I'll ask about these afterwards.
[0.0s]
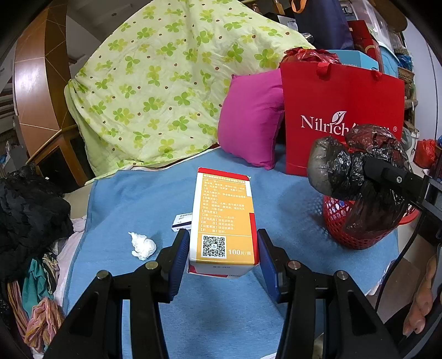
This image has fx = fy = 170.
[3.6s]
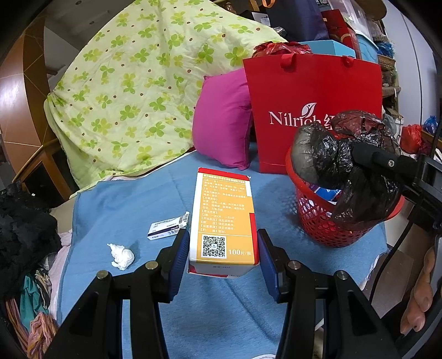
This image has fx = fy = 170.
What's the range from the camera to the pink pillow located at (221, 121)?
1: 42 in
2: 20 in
2

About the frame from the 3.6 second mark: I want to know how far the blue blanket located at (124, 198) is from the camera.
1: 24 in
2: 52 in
1

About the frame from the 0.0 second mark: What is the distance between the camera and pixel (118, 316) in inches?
2 in

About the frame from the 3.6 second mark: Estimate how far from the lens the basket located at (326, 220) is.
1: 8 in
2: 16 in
1

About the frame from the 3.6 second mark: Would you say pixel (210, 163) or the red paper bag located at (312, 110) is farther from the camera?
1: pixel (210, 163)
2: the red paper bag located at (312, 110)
1

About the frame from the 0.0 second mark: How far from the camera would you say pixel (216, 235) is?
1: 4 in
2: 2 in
1

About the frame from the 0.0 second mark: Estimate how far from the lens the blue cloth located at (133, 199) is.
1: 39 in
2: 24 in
2

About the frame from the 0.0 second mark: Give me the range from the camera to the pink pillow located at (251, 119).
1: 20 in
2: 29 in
1

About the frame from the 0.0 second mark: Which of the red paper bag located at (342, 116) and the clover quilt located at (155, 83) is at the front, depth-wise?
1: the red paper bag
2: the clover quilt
1

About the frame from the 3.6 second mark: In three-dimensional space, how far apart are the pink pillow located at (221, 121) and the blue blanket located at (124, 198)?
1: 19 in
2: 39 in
1

